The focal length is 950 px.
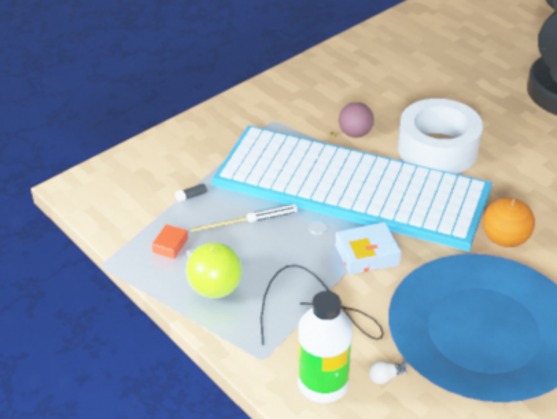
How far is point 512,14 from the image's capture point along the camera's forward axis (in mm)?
1625

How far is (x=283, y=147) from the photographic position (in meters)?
1.338

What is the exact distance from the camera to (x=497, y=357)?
108.0 centimetres

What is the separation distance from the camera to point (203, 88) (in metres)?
2.885

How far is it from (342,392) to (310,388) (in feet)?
0.123

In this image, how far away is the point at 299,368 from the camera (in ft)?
3.387

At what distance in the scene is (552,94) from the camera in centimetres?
139.9

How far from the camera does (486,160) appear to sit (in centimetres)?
134.2

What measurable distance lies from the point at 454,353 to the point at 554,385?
11.4cm

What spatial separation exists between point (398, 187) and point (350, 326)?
0.329 metres

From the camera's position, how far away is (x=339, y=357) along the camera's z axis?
0.994 metres

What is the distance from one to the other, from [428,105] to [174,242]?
0.425 metres

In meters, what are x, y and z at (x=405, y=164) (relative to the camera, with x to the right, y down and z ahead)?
(0.175, -0.062, 1.309)

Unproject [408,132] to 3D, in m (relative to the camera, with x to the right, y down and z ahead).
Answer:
(0.179, -0.106, 1.312)
